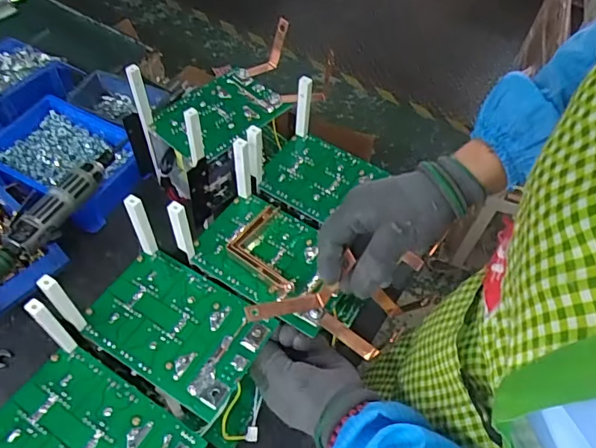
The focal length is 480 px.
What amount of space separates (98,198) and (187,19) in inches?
67.54

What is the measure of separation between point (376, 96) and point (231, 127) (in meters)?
1.414

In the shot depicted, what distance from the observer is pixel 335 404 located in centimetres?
40.5

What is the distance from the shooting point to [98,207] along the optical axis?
2.175ft

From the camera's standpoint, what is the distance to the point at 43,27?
35.59 inches

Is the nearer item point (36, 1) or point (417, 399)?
point (417, 399)

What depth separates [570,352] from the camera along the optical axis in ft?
0.623

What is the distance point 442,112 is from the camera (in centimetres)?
189.3

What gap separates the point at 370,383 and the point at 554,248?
40.1 centimetres

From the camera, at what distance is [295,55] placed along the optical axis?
6.496 feet

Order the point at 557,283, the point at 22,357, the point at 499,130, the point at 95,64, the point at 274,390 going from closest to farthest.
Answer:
the point at 557,283, the point at 499,130, the point at 274,390, the point at 22,357, the point at 95,64

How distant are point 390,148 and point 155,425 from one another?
1.523 meters

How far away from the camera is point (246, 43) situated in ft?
6.793

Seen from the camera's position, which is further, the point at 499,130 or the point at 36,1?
the point at 36,1

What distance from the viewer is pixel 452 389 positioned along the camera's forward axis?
15.80 inches

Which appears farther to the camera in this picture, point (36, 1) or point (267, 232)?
point (36, 1)

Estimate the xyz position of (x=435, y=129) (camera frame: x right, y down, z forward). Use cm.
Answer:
(53.0, -36.5, 184.1)

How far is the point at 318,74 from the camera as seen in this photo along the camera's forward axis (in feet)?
6.738

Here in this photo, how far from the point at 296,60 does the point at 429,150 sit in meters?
0.665

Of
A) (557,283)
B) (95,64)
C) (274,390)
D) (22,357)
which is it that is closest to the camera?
(557,283)

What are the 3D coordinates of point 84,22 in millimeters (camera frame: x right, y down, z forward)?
(-411, -387, 921)

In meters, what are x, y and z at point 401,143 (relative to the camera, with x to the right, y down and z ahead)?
(0.388, -0.300, 1.798)

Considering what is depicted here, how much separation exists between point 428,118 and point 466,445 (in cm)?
164.2
